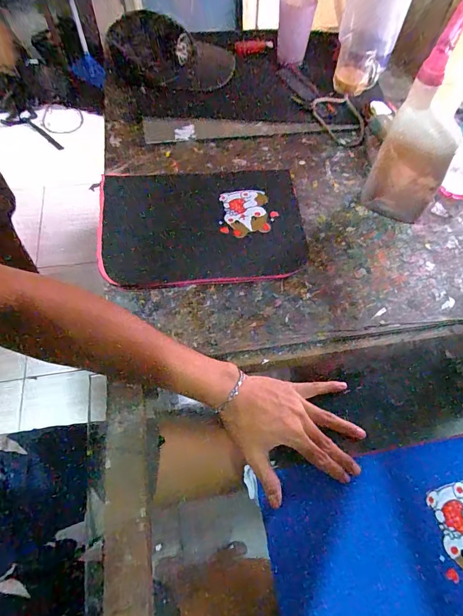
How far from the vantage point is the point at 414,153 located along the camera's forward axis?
0.49 metres

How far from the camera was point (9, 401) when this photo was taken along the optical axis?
1.04 metres

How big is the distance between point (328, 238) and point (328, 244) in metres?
0.01

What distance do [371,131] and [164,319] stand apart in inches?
19.91

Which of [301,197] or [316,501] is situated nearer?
[316,501]

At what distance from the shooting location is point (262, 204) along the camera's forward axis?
0.59 meters

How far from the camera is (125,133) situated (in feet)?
2.17

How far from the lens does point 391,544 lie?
0.37 meters

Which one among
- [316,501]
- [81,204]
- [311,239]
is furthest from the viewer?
[81,204]

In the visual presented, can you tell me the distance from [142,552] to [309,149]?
66.2cm

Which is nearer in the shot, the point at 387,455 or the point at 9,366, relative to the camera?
the point at 387,455

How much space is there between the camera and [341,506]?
0.39 meters

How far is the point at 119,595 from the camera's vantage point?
0.38 metres

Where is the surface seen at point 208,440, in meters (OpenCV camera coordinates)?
(-0.027, 0.171, 0.466)

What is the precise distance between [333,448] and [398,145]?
40.7 centimetres

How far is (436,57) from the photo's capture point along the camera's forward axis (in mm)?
422

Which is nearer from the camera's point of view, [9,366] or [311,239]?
[311,239]

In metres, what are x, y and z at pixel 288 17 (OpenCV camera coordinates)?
(0.114, -0.560, 0.728)

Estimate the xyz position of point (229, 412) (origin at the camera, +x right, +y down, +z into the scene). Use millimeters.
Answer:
(-1, 114, 390)

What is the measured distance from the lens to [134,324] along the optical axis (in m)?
0.37

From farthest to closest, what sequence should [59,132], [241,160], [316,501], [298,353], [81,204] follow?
[59,132], [81,204], [241,160], [298,353], [316,501]

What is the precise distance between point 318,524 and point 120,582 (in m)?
0.22

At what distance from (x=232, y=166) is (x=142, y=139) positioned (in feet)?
0.53
